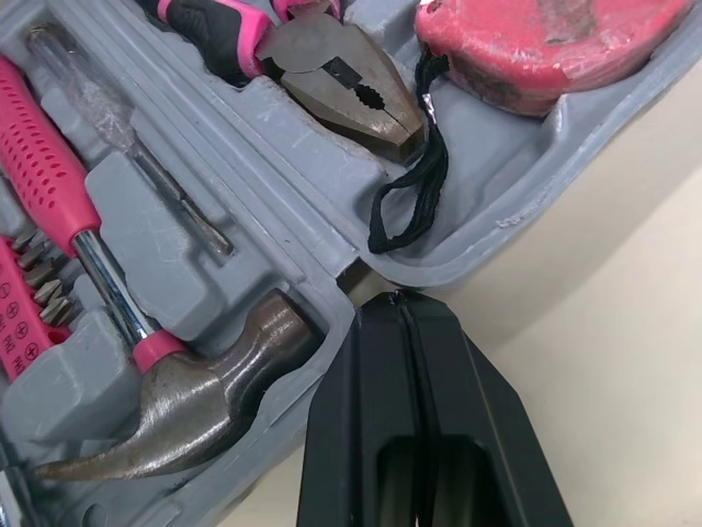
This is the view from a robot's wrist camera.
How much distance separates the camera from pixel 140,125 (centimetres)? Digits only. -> 13.2
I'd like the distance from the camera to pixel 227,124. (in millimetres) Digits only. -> 122
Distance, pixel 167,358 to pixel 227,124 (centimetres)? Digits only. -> 6.5
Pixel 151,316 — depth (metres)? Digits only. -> 0.112
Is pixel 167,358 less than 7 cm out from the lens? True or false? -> false
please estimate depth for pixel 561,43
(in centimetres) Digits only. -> 9.7
